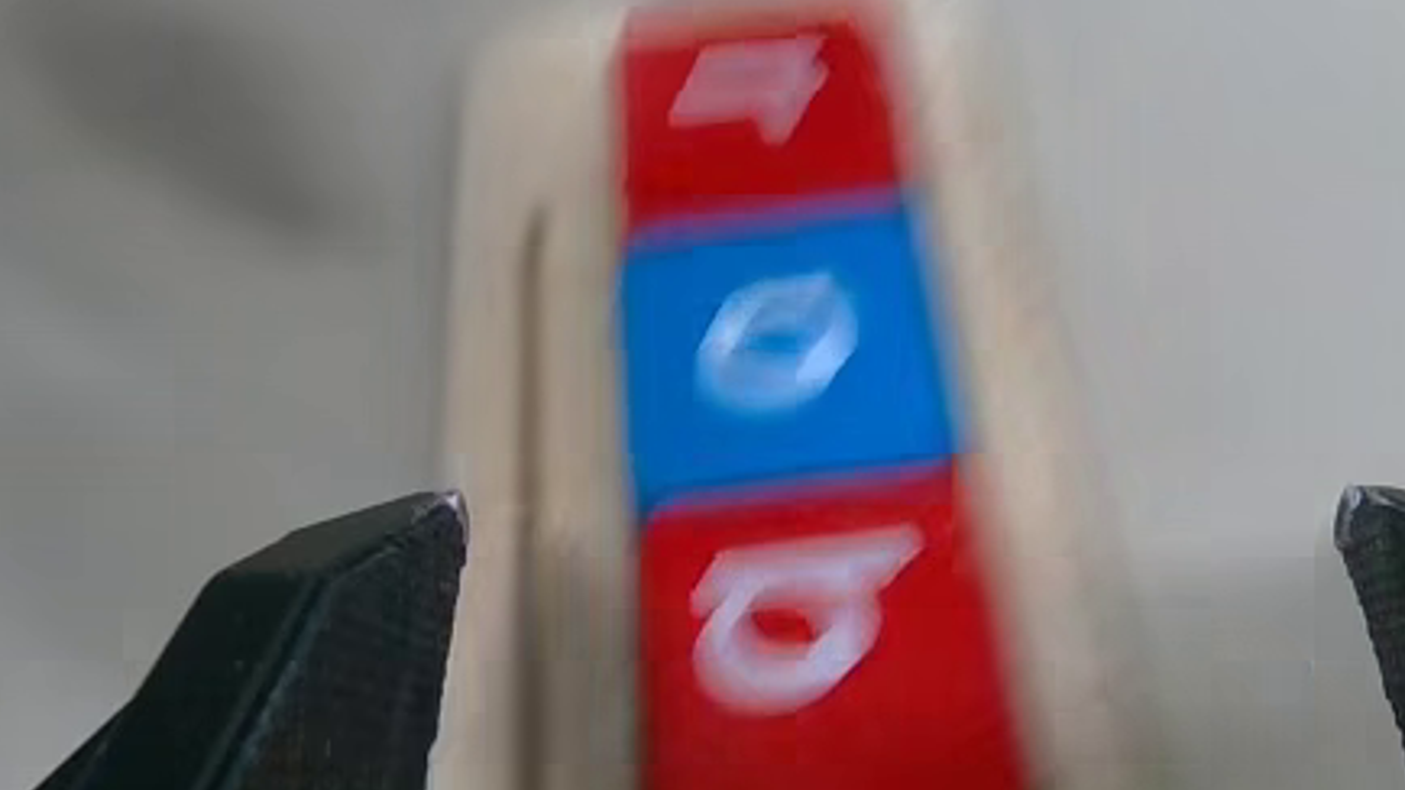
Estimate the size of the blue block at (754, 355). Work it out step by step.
True span ~ 3.0 cm
Edge pixels: (627, 377), (933, 325)
Span in the image = sqrt((933 - 627)**2 + (377 - 325)**2) = 310 px
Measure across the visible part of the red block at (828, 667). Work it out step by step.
True span ~ 3.1 cm
Edge pixels: (641, 695), (1000, 642)
Span in the image = sqrt((1000 - 641)**2 + (695 - 642)**2) = 363 px
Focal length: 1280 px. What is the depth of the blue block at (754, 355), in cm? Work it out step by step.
Distance = focal length * true span / span in the image = 1280 * 3.0 / 310 = 12.4 cm
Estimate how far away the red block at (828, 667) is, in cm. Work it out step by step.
Distance = focal length * true span / span in the image = 1280 * 3.1 / 363 = 10.9 cm
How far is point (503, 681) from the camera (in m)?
0.12
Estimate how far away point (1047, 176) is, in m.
0.15
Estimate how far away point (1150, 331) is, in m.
0.14
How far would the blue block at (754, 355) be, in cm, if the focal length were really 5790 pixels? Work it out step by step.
Distance = focal length * true span / span in the image = 5790 * 3.0 / 310 = 56.0 cm
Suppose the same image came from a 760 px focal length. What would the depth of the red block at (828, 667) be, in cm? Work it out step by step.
Distance = focal length * true span / span in the image = 760 * 3.1 / 363 = 6.5 cm
